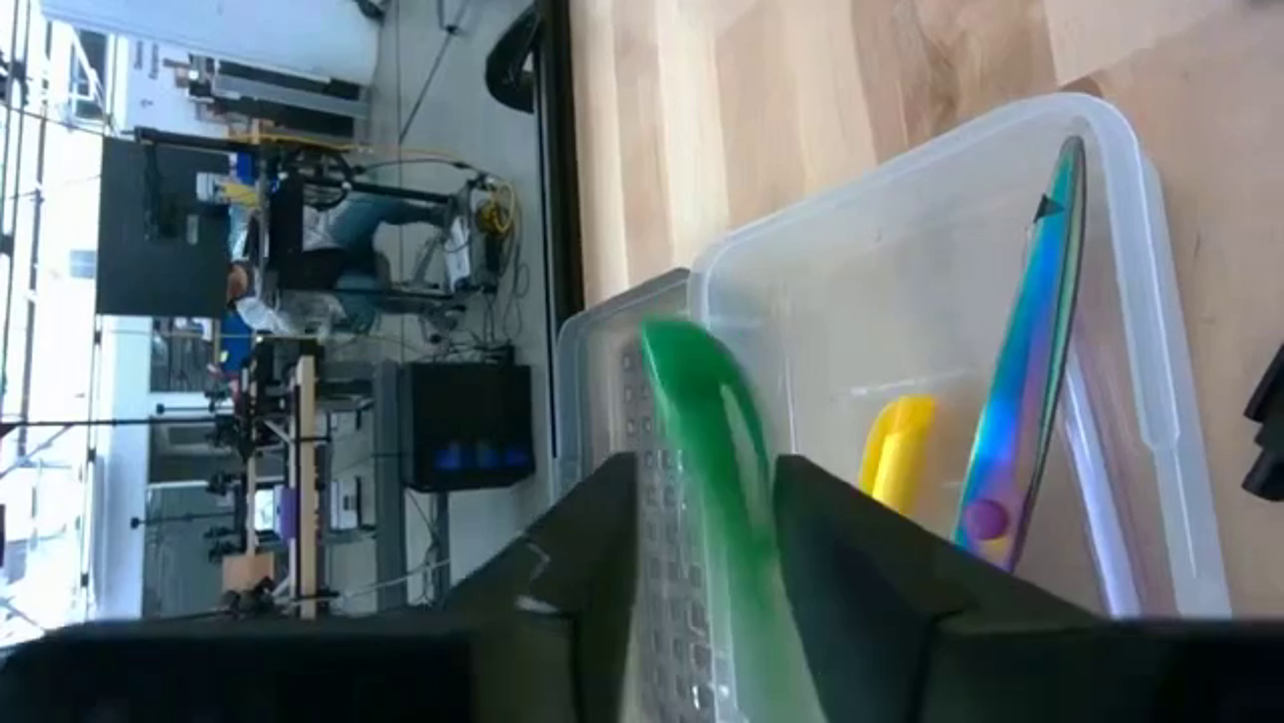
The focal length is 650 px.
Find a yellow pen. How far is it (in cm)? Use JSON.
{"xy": [893, 452], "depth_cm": 18.8}
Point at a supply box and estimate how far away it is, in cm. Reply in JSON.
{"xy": [1124, 264], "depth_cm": 13.7}
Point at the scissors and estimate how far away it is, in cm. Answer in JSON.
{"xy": [1024, 350], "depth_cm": 15.3}
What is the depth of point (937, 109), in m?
0.19
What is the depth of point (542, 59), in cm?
40.9
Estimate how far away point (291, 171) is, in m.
2.51
